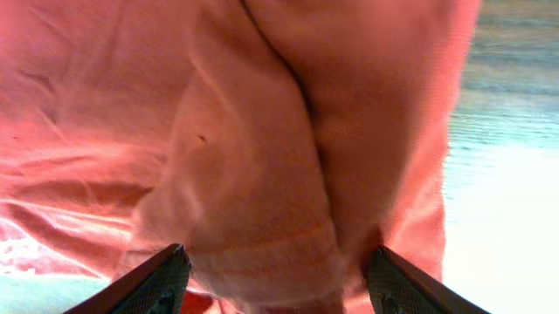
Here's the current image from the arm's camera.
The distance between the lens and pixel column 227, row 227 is 10 centimetres.
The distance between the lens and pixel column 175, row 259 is 9 centimetres.
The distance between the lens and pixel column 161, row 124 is 13 centimetres.
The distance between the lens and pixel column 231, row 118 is 10 centimetres.
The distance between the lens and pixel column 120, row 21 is 12 centimetres.
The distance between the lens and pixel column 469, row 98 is 10 centimetres.
